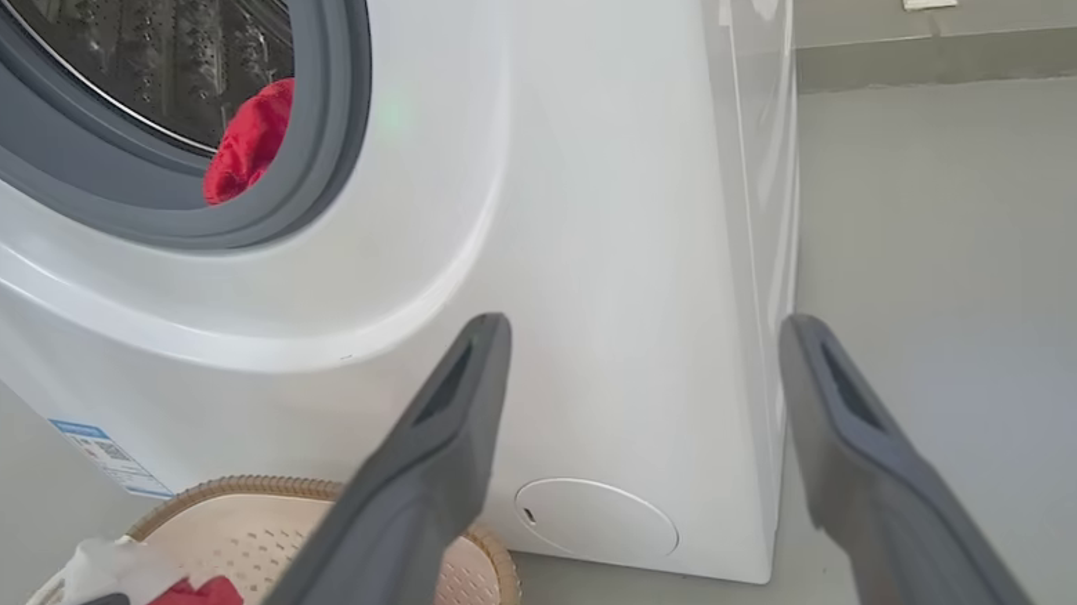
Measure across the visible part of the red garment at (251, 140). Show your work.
Physical span ≈ 6.8 cm
Edge pixels: (223, 202), (279, 80)
Span in pixels = sqrt((279 - 223)^2 + (202 - 80)^2) = 134 px
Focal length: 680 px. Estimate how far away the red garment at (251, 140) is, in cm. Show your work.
Distance = focal length * physical span / span in pixels = 680 * 6.8 / 134 = 34.5 cm
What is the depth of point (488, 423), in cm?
8.8
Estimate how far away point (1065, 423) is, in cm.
48.1
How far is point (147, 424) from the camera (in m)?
0.47
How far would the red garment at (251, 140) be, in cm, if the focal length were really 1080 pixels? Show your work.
Distance = focal length * physical span / span in pixels = 1080 * 6.8 / 134 = 54.8 cm
